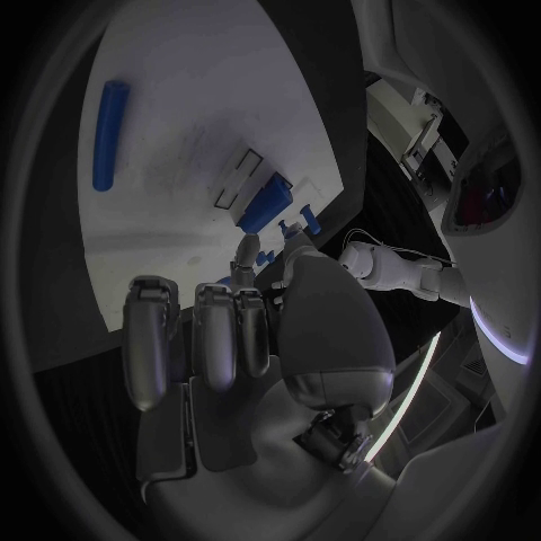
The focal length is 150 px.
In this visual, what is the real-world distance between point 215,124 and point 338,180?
0.257m

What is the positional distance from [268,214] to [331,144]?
125 millimetres

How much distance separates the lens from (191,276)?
209 mm

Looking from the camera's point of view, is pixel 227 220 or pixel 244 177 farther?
pixel 227 220

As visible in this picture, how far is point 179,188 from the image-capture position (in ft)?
0.352

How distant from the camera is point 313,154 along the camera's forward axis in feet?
0.549

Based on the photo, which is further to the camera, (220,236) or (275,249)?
(275,249)

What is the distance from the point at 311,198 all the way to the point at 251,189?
14.5 cm

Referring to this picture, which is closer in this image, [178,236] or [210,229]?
[178,236]

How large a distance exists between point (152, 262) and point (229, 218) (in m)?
0.097

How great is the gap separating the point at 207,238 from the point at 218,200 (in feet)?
0.185

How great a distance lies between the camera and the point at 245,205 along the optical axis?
0.154 metres

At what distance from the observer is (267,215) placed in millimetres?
155

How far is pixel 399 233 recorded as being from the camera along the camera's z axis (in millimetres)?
1030

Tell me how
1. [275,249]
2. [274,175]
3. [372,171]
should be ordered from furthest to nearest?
[372,171] > [275,249] > [274,175]

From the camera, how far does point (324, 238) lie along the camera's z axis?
59.8 cm

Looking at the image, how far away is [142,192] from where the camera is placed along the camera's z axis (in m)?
0.086

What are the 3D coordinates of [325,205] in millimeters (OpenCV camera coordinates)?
(133, -117, 319)

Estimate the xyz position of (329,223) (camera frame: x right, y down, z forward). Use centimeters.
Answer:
(20.8, -12.2, 46.9)

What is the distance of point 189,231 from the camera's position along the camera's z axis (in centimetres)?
15.3

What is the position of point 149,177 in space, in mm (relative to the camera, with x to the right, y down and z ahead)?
(-85, -53, 82)

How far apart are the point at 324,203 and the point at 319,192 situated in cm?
5.7

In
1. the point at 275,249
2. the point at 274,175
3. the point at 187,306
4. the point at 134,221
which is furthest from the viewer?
the point at 275,249
